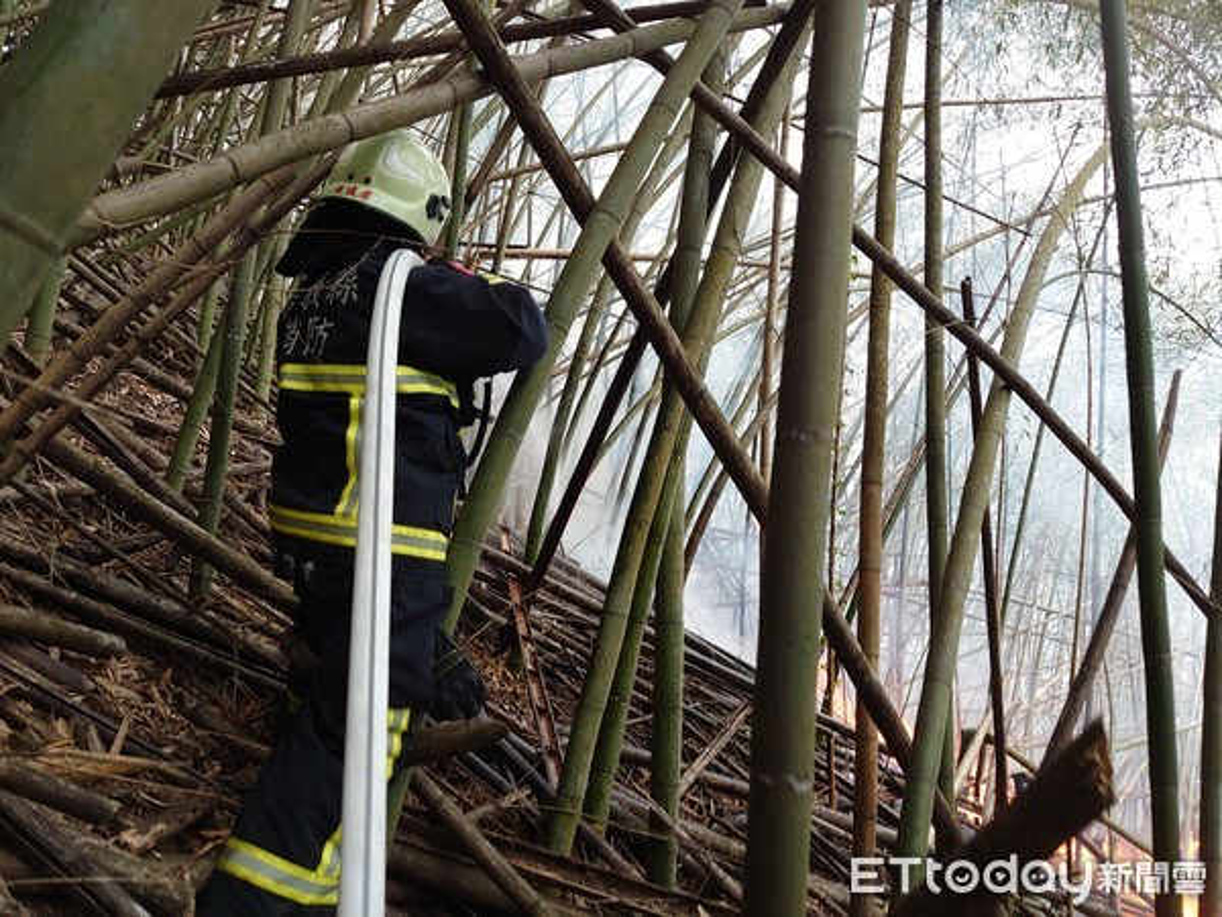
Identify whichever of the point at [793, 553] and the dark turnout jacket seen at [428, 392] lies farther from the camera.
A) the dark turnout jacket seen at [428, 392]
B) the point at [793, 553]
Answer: A
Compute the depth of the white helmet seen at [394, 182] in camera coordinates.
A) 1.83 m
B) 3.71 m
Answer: B
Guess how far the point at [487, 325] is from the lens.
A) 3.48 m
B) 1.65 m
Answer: A
